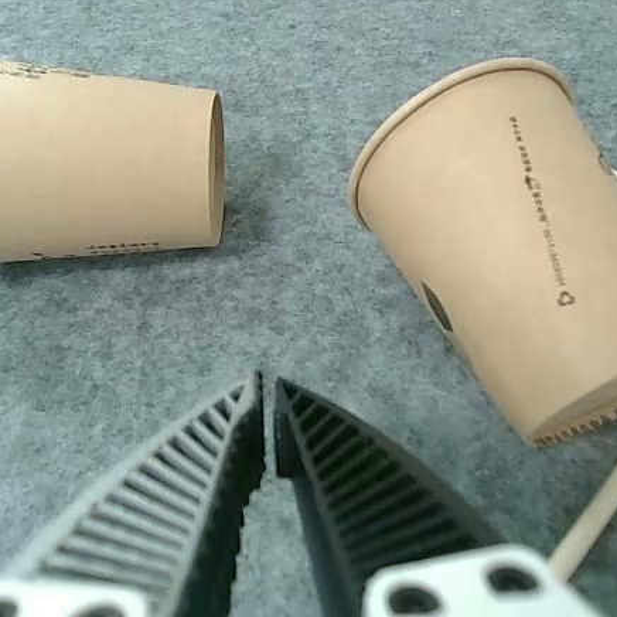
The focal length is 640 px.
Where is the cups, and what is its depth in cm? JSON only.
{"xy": [61, 157], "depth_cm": 18.6}
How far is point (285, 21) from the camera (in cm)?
30.8
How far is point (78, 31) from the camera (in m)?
0.309
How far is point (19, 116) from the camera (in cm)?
18.4
